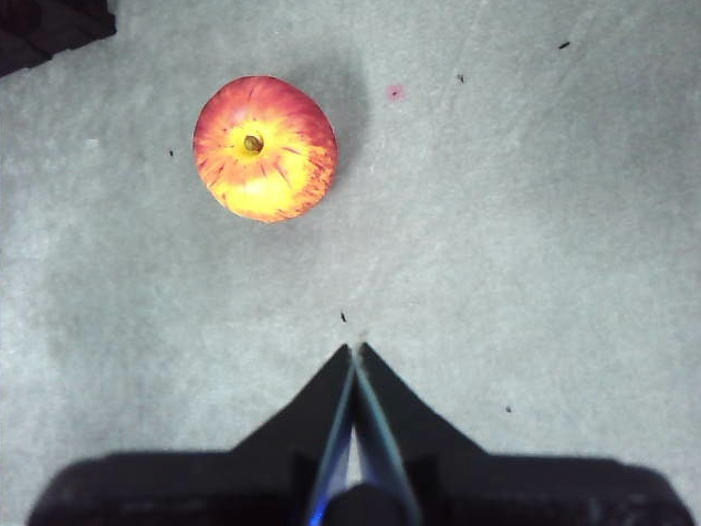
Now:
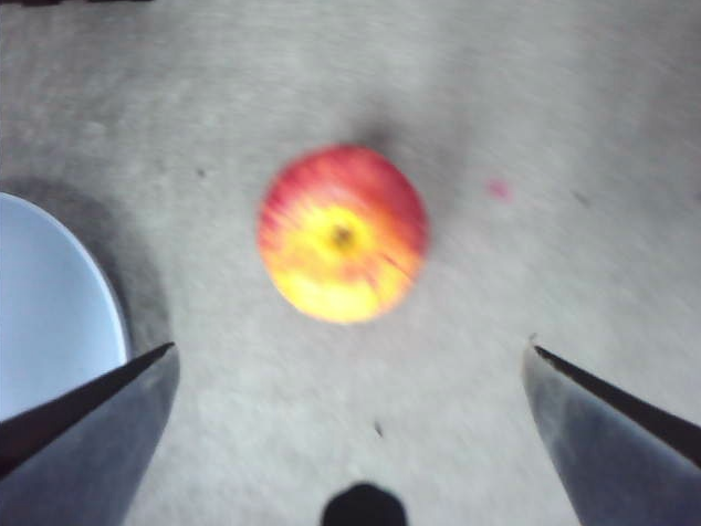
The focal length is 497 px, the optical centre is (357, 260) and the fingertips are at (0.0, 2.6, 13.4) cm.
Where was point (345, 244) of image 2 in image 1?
[256, 149]
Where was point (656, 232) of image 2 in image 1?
[524, 84]
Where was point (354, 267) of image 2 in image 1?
[266, 164]
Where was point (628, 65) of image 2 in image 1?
out of view
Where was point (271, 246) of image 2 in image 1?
[203, 166]
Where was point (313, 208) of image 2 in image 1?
[226, 126]
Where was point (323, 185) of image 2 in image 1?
[230, 106]
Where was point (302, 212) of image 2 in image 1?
[219, 132]
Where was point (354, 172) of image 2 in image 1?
[253, 91]
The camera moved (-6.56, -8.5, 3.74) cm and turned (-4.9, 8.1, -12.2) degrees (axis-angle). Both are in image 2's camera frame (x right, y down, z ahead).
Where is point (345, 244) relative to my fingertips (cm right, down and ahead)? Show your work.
Match in image 1: (256, 149)
Lens distortion: small
Without the rotation = (256, 149) rotated by (4.9, -8.1, 12.2) degrees = (210, 71)
Shift in y = 71 - 244 = -173 px
Pixels from centre = 71 - 260 = -189 px
Depth = (focal length * move down - pixels from centre * move ahead) / shift = (497 * (-8.5) - (-189) * 3.74) / (-173) = (-4224.5 - (-706.86)) / (-173) = -3517.64 / (-173) = 20.3 cm
Right of the camera = (x - centre x) * depth / focal length = (345 - 357) * 20.3 / 497 = -0.5 cm
Down from the camera = (y - centre y) * depth / focal length = (244 - 260) * 20.3 / 497 = -0.7 cm
Offset = (right, down, depth) - fingertips = (-0.5, -0.7, 20.3) - (0.0, 2.6, 13.4) = (-0.5, -3.3, 6.9) cm
Would closing now pinch that exact spot? no
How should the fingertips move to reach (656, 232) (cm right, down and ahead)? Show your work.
Match in image 1: (524, 84)
Lens distortion: small
Without the rotation = (524, 84) rotated by (4.9, -8.1, 12.2) degrees = (490, 75)
Shift in x = 490 - 656 = -166 px
Pixels from centre = 490 - 357 = 133 px
Depth = (focal length * move right - pixels from centre * move ahead) / shift = (497 * (-6.56) - 133 * 3.74) / (-166) = (-3260.32 - 497.42) / (-166) = -3757.74 / (-166) = 22.6 cm
Right of the camera: about 13.4 cm
Down from the camera: about -1.3 cm
Offset = (right, down, depth) - fingertips = (13.4, -1.3, 22.6) - (0.0, 2.6, 13.4) = (13.4, -3.9, 9.2) cm
Would closing now pinch that exact spot? no
